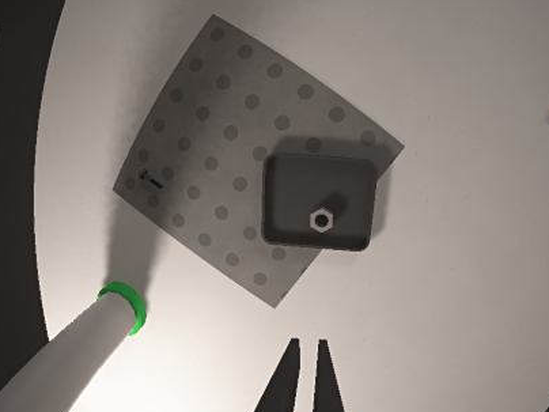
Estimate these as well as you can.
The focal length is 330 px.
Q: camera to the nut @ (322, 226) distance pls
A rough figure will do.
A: I'd say 39 centimetres.
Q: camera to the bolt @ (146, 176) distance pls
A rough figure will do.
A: I'd say 42 centimetres.
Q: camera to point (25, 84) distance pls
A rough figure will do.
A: I'd say 120 centimetres.
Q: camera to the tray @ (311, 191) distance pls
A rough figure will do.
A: I'd say 40 centimetres.
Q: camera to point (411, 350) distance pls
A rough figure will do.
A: I'd say 42 centimetres.
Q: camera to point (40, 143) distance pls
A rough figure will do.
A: I'd say 46 centimetres.
